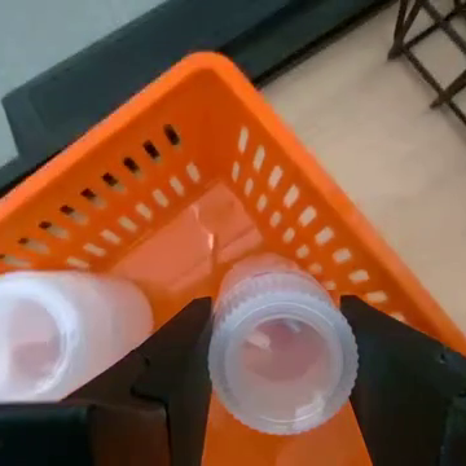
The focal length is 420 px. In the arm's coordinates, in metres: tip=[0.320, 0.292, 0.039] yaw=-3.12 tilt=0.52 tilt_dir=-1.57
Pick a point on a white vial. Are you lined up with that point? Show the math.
White vial: at (275, 352)
Where the gripper would land: (275, 310)
Offset right in the picture ≈ -0.002 m
Offset up in the picture ≈ -0.009 m
Picture right, in the arm's axes = (cos(yaw), sin(yaw)) = (cos(-3.12), sin(-3.12)) = (-1.000, -0.022)
Picture up, in the arm's axes = (-sin(yaw), cos(yaw)) = (0.022, -1.000)
Move = offset right × picture right + offset up × picture up = -0.002 × (-1.000, -0.022) + (-0.009) × (0.022, -1.000) = (0.002, 0.009) m
New position = tip + move = (0.320, 0.292) + (0.002, 0.009) = (0.322, 0.301) m
Length of the move = √(0.002² + 0.009²) = 0.009 m
Lined up (within 0.02 m)? 0.009 < 0.02, so yes
